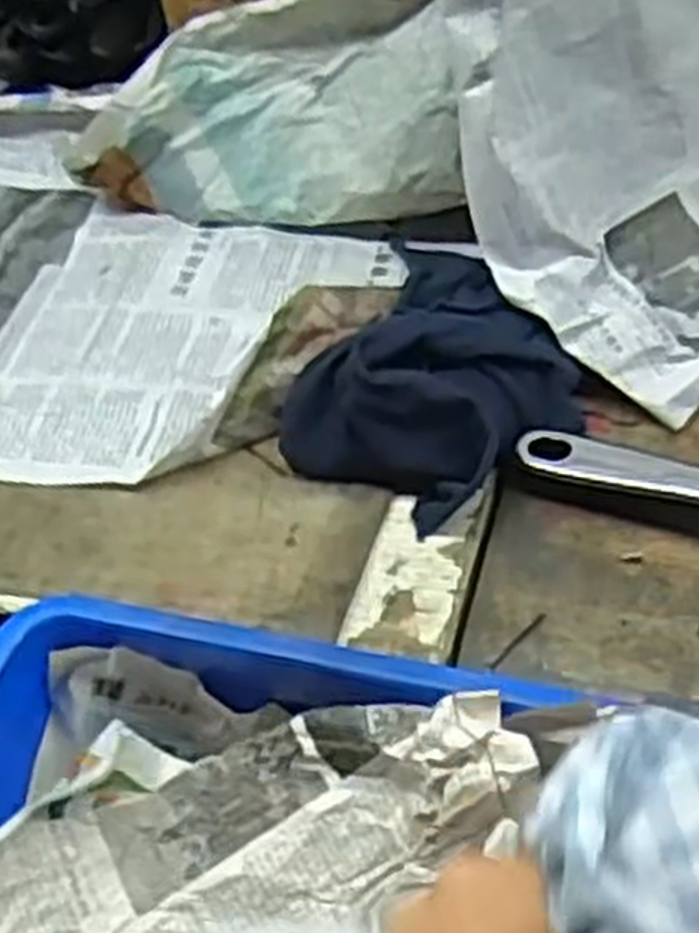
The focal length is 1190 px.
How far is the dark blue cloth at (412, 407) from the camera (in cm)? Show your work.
Edge pixels: (485, 264), (298, 476)
Physical span ≈ 15.7 cm
Span in pixels = √((485 - 298)² + (476 - 264)²) = 283 px
Distance from the camera = focal length × physical span / span in pixels = 1190 × 15.7 / 283 = 66.0 cm
